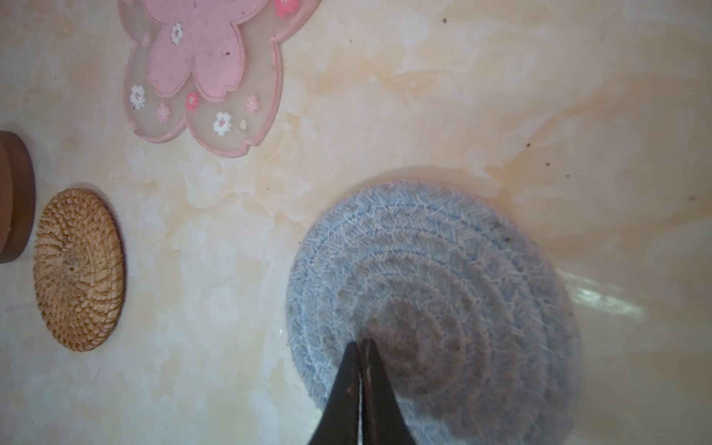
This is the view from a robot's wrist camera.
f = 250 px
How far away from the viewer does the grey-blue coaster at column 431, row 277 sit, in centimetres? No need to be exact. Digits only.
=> 9
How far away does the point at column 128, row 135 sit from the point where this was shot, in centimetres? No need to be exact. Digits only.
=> 16
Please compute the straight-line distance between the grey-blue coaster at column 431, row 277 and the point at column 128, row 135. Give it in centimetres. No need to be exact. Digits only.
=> 20
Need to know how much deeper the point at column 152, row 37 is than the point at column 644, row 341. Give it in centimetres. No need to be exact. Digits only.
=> 8
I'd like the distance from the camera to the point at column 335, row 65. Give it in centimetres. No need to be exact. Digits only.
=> 11
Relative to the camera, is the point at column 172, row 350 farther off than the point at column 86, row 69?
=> No
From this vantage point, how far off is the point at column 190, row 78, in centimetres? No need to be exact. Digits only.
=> 14
